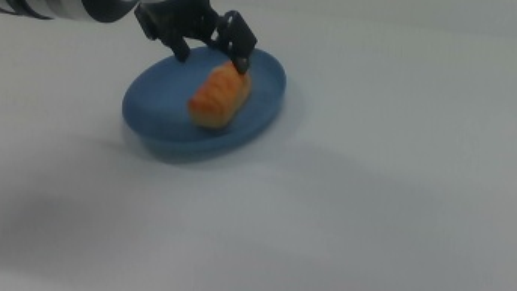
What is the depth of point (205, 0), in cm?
106.0
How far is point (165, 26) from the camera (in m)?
1.05
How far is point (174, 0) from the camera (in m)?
1.02
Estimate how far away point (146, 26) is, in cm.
113.1
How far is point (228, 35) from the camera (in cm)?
106.6
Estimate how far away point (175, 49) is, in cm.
116.0
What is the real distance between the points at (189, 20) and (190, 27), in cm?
3.4
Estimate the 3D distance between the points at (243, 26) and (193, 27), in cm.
5.9
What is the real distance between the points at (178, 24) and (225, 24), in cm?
5.3
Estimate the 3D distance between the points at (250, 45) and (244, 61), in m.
0.03
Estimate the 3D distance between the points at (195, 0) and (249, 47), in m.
0.09
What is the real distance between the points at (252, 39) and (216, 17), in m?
0.05
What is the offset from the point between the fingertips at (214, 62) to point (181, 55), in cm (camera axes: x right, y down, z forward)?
-4.3, -1.0, 0.8
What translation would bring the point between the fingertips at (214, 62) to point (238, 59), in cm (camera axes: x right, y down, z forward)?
3.5, -0.4, -4.9
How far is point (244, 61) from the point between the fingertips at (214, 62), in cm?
6.1
